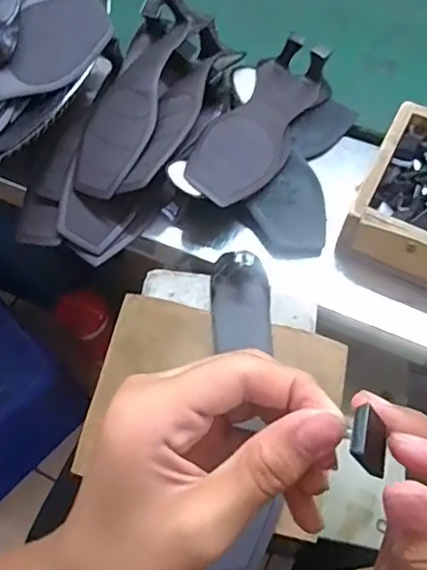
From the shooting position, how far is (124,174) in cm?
50.7

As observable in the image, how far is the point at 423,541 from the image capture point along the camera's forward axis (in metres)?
0.177

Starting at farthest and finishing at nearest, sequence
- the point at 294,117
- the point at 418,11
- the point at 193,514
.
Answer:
the point at 418,11 > the point at 294,117 > the point at 193,514

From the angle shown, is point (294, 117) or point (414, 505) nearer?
point (414, 505)

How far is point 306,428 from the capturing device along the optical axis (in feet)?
0.637

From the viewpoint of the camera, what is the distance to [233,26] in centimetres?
73.4

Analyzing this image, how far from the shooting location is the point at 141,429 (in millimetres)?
194

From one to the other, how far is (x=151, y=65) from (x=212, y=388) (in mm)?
440

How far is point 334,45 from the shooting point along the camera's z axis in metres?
0.707

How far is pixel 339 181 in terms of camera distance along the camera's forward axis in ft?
1.825

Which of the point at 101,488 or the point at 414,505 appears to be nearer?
the point at 414,505

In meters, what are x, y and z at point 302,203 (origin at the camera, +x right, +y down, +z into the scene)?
(0.086, -0.079, 0.530)

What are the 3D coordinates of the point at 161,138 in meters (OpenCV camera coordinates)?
(-0.050, -0.139, 0.513)

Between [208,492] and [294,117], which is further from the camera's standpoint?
[294,117]

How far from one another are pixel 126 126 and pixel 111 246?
0.118 m

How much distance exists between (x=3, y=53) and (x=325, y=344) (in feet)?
1.215

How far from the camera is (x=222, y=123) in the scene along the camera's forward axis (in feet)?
1.805

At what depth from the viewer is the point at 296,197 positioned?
0.533 meters

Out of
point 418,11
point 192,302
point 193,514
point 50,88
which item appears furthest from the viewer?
point 418,11

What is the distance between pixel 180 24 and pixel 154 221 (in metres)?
0.216

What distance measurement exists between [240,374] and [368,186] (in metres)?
0.326

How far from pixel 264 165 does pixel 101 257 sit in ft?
0.591

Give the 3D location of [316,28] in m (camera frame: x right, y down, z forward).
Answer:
(0.136, -0.339, 0.714)
